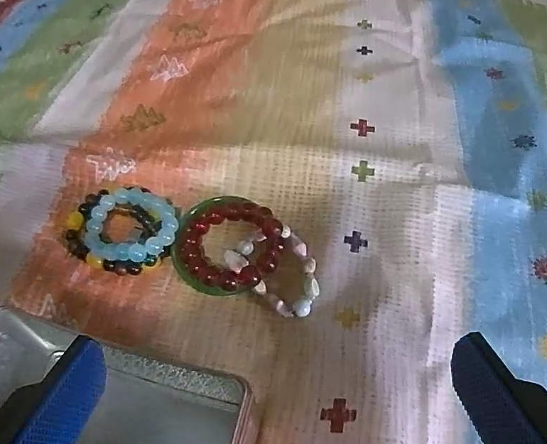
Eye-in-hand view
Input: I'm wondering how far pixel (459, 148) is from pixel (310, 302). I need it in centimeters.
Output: 18.5 cm
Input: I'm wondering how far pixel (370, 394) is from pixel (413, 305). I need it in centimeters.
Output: 6.4 cm
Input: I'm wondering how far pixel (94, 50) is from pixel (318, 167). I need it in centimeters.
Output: 30.0 cm
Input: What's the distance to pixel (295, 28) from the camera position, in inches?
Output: 17.1 in
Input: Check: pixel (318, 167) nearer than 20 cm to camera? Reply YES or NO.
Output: NO
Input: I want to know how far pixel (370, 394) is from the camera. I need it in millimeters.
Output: 223 mm
